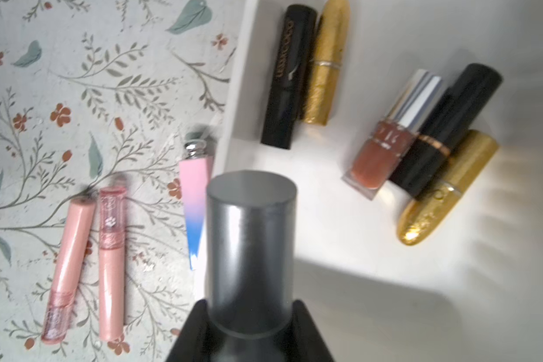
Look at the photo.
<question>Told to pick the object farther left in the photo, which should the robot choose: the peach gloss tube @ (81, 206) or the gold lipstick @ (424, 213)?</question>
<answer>the peach gloss tube</answer>
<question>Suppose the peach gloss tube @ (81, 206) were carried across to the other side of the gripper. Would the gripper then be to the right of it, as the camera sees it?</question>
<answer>no</answer>
